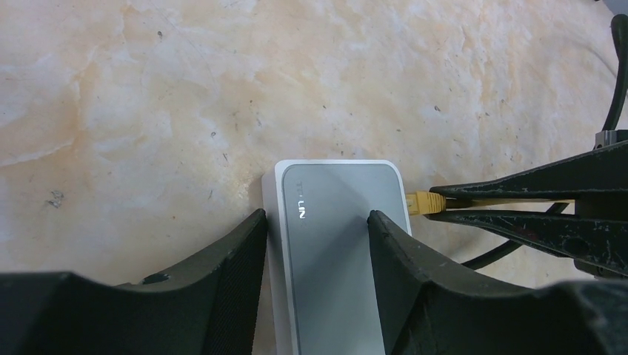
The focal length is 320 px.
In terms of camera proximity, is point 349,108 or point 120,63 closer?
point 120,63

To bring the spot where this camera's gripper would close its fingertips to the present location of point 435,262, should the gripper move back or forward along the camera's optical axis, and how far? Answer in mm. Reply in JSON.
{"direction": "back", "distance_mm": 63}

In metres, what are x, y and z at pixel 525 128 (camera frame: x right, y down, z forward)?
(0.180, -0.043, 0.277)

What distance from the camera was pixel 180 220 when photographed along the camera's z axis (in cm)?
13.8

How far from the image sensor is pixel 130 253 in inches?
5.01

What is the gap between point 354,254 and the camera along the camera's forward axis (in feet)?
0.480

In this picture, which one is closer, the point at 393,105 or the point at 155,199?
the point at 155,199

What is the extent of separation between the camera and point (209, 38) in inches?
6.45

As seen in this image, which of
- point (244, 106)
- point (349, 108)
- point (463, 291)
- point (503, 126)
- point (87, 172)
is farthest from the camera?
point (503, 126)

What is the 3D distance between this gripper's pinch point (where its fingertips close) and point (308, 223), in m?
0.011

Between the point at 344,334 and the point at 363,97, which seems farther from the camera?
the point at 363,97

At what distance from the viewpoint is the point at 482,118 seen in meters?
0.252

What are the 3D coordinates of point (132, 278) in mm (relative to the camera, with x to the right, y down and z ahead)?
(-74, 40, 126)

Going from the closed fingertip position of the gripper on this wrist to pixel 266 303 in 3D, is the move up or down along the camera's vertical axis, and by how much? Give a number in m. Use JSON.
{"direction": "down", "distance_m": 0.039}

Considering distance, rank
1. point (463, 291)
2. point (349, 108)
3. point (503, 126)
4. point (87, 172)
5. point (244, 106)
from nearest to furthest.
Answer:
point (463, 291), point (87, 172), point (244, 106), point (349, 108), point (503, 126)

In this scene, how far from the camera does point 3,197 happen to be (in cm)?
11.4

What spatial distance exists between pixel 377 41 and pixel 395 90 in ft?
0.120

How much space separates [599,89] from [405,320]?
432mm

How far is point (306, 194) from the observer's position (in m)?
0.141

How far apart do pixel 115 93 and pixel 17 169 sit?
0.151ft

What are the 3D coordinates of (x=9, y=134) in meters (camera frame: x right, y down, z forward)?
(-0.116, -0.016, 0.119)

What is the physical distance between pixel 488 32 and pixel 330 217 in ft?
0.830

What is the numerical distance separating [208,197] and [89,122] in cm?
5.7

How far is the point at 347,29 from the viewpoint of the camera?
20.9cm

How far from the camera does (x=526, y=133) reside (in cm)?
27.5

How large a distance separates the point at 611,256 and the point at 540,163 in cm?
18.3

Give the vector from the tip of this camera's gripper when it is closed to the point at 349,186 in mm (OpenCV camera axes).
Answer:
(14, -15, 3)
